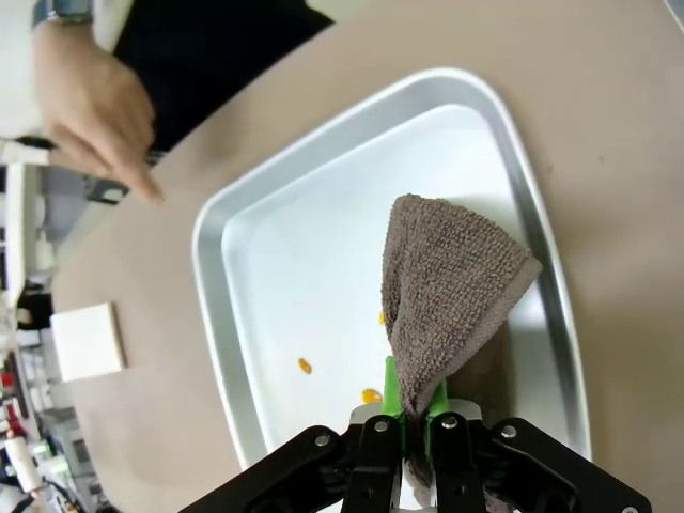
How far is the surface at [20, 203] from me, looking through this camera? about 132.4 centimetres
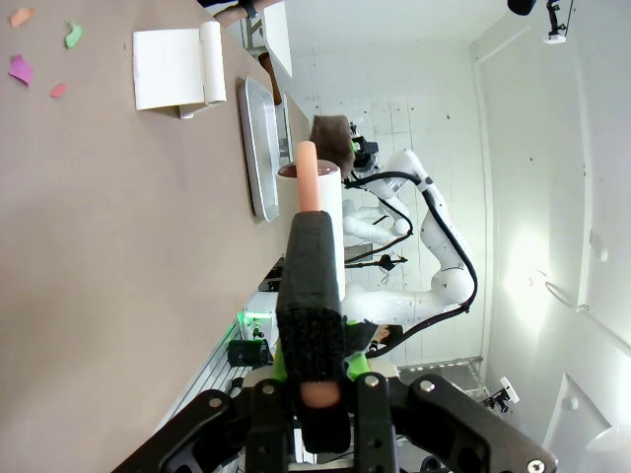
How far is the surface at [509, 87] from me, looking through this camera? about 301.5 centimetres
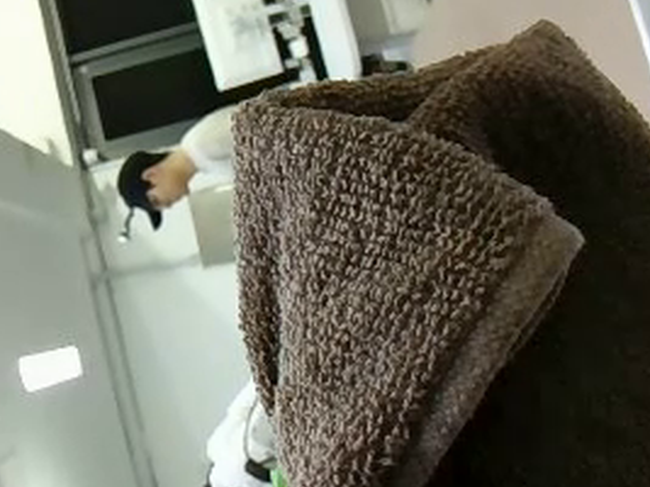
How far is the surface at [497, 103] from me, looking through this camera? about 14.4 centimetres
